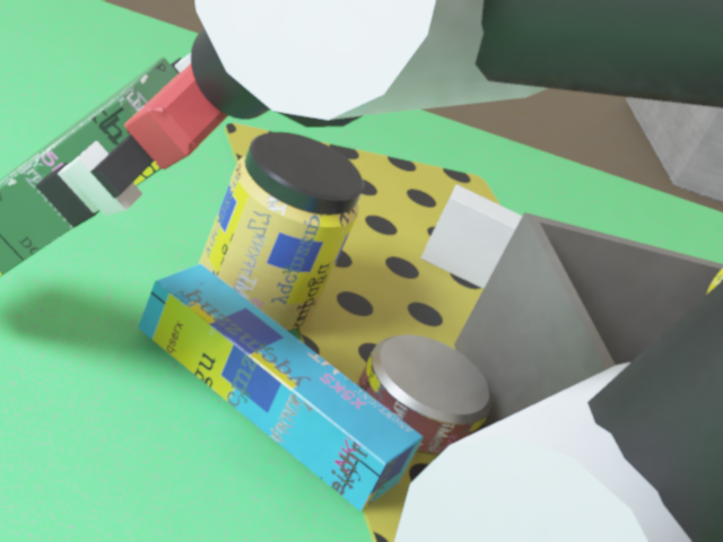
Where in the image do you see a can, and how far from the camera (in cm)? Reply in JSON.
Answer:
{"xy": [428, 388], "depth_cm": 76.0}

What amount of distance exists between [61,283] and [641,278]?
15.91 inches

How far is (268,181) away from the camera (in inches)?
29.57

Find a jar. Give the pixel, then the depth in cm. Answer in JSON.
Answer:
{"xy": [284, 224], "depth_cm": 75.5}

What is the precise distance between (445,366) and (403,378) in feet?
0.137

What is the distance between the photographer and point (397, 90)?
375 mm

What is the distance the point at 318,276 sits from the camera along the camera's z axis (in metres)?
0.789

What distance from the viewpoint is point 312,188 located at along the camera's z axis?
0.753m

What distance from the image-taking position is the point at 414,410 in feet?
2.439

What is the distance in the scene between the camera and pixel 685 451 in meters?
0.372

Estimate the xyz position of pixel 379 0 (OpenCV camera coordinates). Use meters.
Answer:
(0.005, -0.082, 0.366)

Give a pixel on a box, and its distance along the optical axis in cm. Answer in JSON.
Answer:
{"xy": [279, 384], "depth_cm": 70.5}

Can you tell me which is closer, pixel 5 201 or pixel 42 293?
pixel 5 201

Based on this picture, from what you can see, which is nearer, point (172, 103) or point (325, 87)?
point (325, 87)

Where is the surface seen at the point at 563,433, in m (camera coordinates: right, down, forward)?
(0.067, 0.054, 0.397)

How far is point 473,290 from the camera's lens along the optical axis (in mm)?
961

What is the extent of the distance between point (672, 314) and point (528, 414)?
0.497 metres

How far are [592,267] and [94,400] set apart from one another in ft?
1.190

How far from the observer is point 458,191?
954 mm
